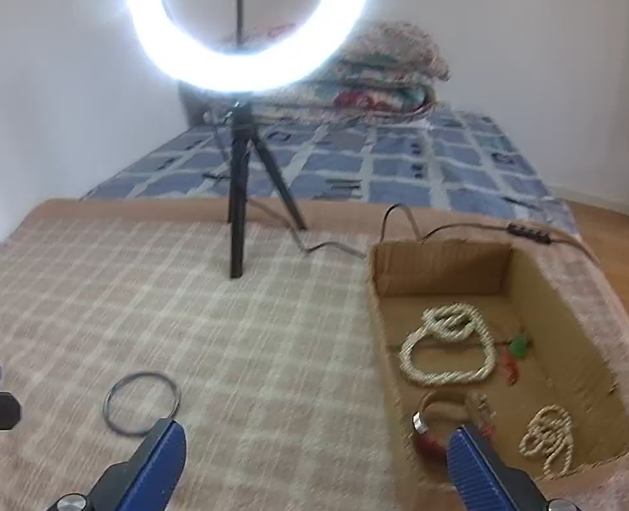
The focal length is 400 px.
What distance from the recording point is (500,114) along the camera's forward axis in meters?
1.460

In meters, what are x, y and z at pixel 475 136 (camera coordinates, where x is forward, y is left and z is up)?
(1.130, -0.486, 0.378)

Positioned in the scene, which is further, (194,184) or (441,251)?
(194,184)

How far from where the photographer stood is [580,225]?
4.393 feet

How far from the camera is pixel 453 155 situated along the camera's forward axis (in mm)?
917

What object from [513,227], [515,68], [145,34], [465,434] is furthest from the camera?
[515,68]

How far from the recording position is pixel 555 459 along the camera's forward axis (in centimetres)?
23.2

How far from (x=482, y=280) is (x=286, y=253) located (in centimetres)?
23.6

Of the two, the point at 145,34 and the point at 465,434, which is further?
the point at 145,34

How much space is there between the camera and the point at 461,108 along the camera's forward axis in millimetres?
1493

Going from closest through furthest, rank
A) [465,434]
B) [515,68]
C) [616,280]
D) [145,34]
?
[465,434] → [145,34] → [616,280] → [515,68]

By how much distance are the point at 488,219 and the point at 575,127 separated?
4.135 feet

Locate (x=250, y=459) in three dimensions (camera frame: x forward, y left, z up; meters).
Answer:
(0.259, 0.047, -0.144)

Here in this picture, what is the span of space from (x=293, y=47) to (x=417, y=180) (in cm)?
46.1

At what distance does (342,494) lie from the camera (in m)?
0.234

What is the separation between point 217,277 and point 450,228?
12.82 inches

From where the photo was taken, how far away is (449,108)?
4.887 ft

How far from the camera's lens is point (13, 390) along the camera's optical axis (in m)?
0.303

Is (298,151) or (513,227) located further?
(298,151)

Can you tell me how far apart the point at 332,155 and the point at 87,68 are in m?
0.608

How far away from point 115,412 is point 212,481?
113 mm

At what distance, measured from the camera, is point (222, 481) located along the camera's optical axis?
242mm

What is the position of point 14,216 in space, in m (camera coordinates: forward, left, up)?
(0.608, 0.565, 0.097)
